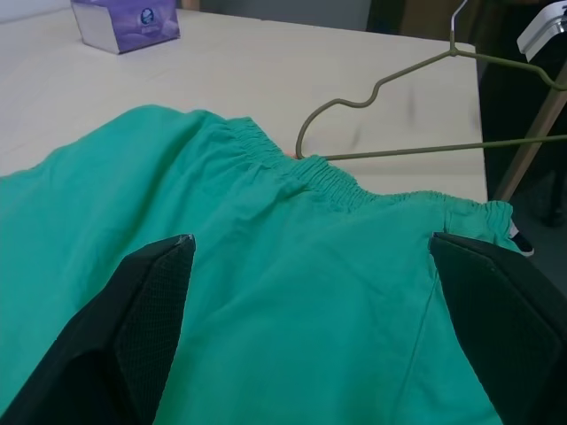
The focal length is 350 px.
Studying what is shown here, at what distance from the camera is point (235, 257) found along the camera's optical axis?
20.3 centimetres

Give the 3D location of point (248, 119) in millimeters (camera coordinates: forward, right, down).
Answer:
(302, -30, -83)

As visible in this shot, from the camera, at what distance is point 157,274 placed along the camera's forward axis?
77mm

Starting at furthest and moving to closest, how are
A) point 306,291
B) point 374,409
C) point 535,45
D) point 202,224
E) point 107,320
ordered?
point 535,45
point 202,224
point 306,291
point 374,409
point 107,320

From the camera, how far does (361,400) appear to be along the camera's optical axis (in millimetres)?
150

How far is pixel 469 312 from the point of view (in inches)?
3.29

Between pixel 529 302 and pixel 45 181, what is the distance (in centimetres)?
27.9

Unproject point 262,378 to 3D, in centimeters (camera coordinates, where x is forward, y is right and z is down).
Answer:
(15.6, -0.9, 7.4)

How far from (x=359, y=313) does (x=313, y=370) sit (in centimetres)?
3.7

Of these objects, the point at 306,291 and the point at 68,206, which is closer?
the point at 306,291

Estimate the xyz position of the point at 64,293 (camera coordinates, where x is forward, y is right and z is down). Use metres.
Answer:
(0.177, -0.112, 0.041)

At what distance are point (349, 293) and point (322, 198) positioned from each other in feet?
0.240

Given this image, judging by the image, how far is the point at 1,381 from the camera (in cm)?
15.5

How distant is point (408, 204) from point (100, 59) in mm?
471

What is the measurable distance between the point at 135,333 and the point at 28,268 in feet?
0.563

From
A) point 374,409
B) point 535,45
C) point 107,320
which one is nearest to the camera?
point 107,320

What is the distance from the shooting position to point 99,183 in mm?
234

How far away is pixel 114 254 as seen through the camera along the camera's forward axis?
7.83 inches

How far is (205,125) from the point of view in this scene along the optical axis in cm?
28.2

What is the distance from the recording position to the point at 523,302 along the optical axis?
2.58 inches

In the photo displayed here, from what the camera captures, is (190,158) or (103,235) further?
(190,158)

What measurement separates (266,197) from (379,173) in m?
0.113
